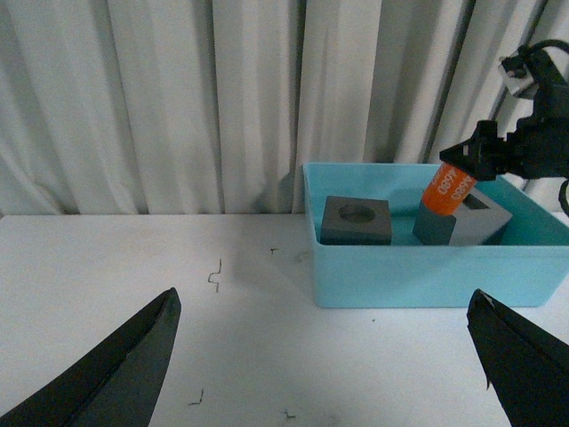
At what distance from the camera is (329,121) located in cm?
53.7

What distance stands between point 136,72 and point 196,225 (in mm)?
250

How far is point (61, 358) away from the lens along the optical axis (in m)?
0.379

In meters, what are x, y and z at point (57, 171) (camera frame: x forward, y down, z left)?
(0.578, -0.078, 0.373)

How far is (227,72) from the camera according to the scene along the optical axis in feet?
1.602

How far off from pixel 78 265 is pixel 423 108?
1.861 feet

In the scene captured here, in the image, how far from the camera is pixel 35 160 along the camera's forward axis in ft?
1.858

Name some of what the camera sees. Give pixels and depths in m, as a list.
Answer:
- box [427, 267]: 0.401 m

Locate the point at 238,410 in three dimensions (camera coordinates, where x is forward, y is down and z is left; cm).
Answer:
(33.3, 18.1, 4.3)

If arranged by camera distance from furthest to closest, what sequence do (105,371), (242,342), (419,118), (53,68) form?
(419,118) > (53,68) > (242,342) > (105,371)

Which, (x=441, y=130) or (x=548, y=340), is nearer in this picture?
(x=548, y=340)

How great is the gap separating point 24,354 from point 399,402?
1.306 feet

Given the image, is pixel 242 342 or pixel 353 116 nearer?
pixel 242 342

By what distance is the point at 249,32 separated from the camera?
1.509 ft

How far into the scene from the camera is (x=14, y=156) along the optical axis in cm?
55.2

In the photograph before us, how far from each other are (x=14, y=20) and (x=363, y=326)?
0.574 metres

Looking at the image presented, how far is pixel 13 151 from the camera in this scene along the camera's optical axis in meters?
0.547

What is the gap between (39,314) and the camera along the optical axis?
1.414 feet
